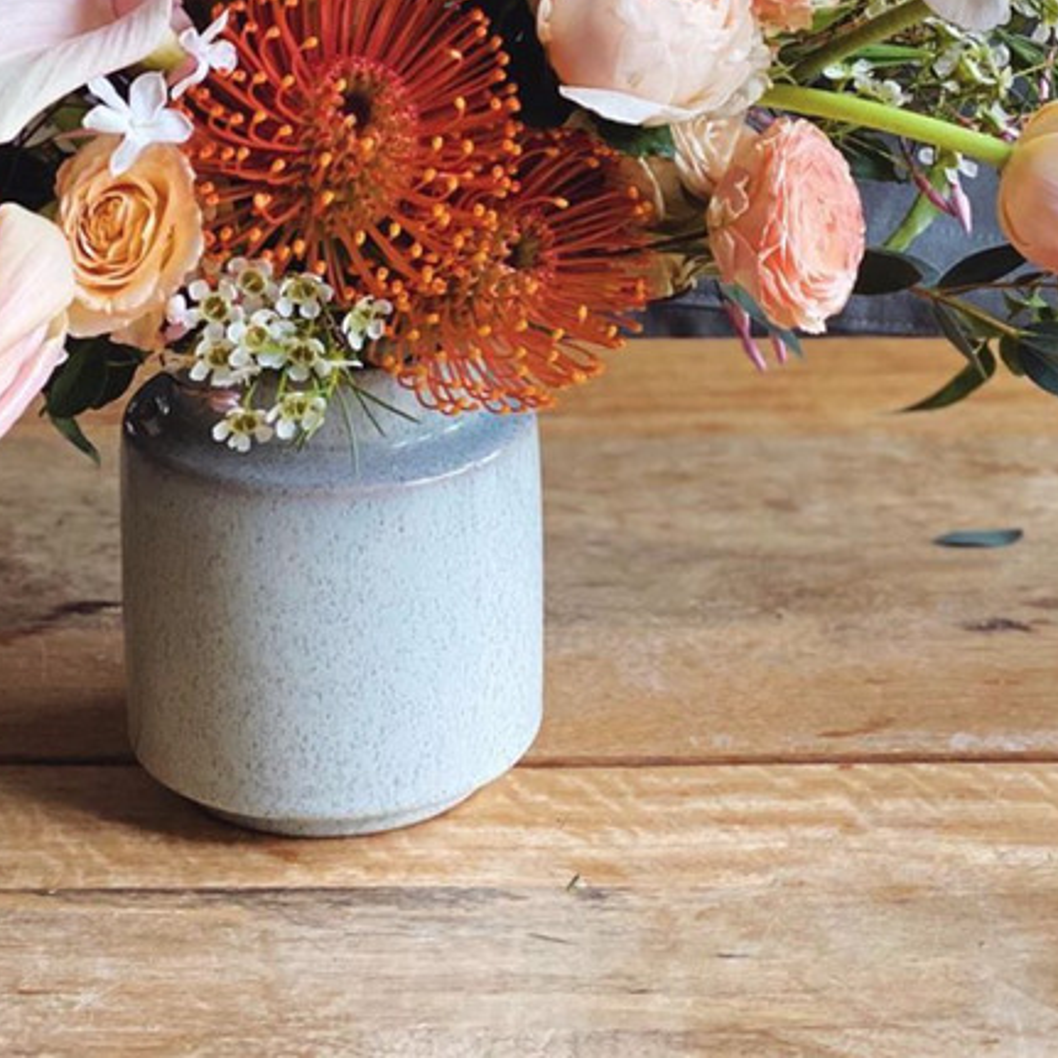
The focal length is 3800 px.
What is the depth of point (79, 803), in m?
1.14
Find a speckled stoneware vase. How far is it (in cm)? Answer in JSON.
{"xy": [332, 610], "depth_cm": 109.1}
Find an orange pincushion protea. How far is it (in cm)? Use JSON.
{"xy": [359, 133], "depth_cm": 100.4}
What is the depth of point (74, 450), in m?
1.43
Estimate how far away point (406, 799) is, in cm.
111.4
